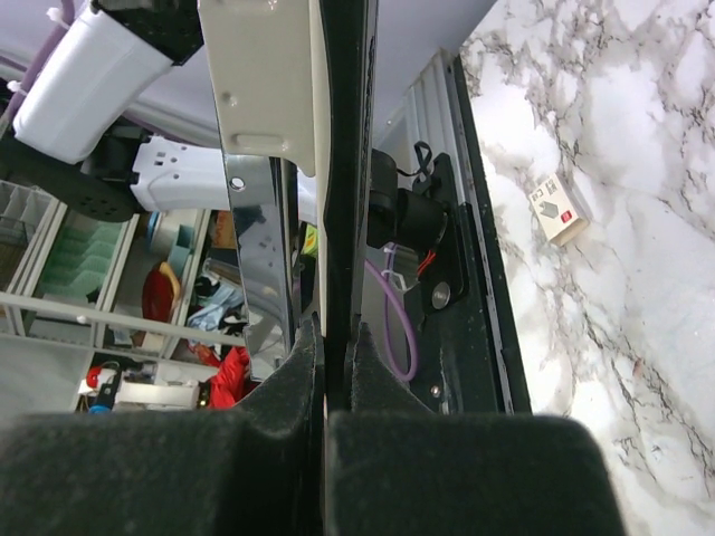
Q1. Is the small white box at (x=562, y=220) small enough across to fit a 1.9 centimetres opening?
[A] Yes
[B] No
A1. B

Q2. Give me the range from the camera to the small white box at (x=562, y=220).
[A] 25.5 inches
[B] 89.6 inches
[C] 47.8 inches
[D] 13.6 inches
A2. D

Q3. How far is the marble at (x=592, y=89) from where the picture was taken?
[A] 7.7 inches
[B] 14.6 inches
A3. B

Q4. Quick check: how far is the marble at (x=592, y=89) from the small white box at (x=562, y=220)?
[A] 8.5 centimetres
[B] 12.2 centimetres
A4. B

